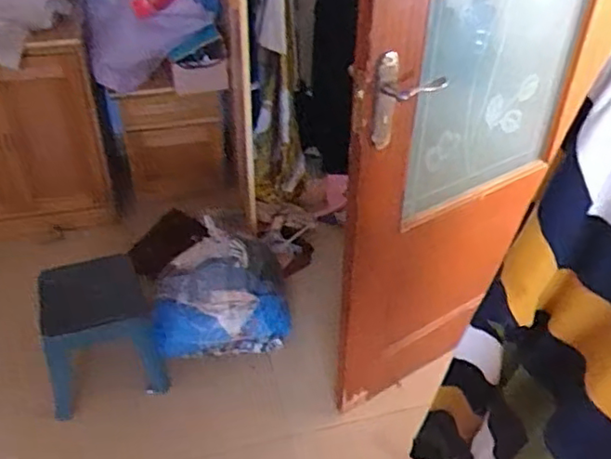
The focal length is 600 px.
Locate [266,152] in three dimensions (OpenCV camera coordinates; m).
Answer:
(-0.151, -0.293, 2.305)

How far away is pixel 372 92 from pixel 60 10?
1195 millimetres

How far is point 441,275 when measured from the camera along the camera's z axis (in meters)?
1.692

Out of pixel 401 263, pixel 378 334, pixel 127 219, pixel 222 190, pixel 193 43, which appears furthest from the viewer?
pixel 222 190

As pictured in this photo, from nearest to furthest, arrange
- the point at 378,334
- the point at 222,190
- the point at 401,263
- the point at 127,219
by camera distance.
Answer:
1. the point at 401,263
2. the point at 378,334
3. the point at 127,219
4. the point at 222,190

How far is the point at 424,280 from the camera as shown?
5.513ft

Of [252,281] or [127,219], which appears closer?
[252,281]

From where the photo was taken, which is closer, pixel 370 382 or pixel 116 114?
pixel 370 382

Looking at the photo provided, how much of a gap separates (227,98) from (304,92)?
379 mm

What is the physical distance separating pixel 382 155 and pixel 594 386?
851 mm

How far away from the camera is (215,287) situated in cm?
175.0

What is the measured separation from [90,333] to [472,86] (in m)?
1.154

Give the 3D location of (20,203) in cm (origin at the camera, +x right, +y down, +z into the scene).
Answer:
(-101.2, -9.4, 214.6)

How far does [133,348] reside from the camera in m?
1.680

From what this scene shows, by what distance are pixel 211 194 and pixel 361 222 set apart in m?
1.209

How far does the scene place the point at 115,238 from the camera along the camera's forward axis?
2179 mm

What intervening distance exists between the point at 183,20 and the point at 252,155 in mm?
565

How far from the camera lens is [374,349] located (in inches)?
69.21

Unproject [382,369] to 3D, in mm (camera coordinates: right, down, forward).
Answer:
(227, 415, 1791)

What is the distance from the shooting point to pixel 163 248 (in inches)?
84.89

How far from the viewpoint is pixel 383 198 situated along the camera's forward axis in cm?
134.0

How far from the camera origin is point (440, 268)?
1.686 meters
